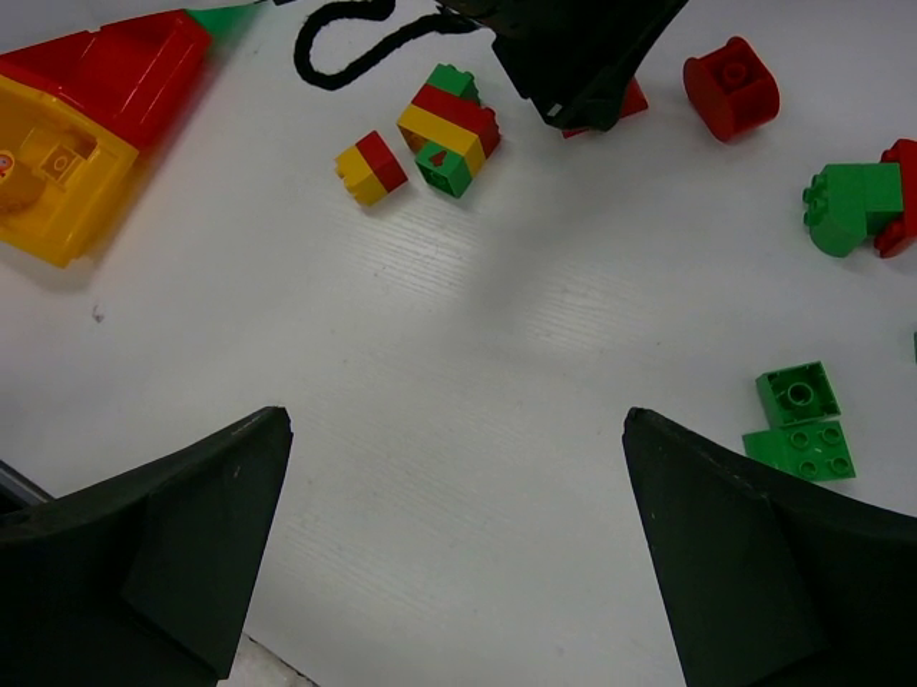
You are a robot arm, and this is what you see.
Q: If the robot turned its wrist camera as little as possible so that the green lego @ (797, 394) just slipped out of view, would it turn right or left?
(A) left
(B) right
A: A
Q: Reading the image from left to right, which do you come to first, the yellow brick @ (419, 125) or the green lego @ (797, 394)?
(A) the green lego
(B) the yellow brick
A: B
